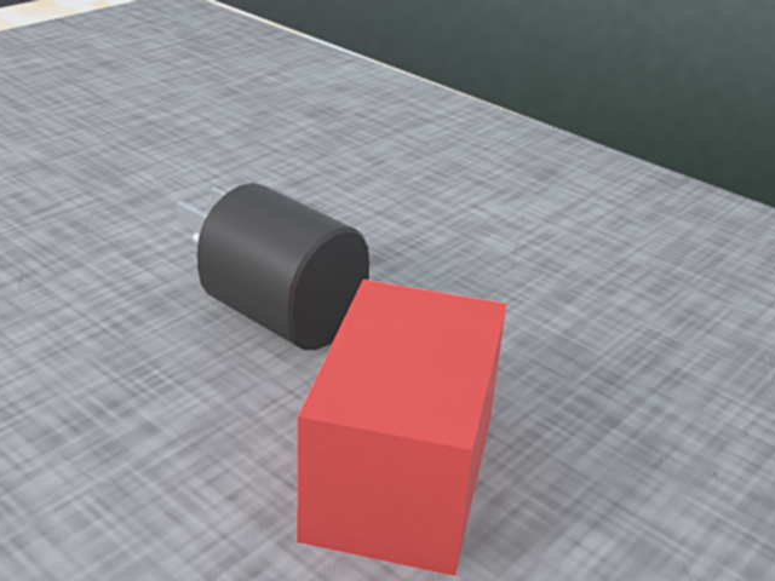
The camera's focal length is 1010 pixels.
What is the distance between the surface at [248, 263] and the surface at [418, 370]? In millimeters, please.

69

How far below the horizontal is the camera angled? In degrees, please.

32

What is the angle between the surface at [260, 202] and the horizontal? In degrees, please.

6

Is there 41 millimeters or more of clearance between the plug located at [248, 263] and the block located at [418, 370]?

Nope.

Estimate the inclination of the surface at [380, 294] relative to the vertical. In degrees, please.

90

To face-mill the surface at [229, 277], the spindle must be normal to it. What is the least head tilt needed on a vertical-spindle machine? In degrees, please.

89

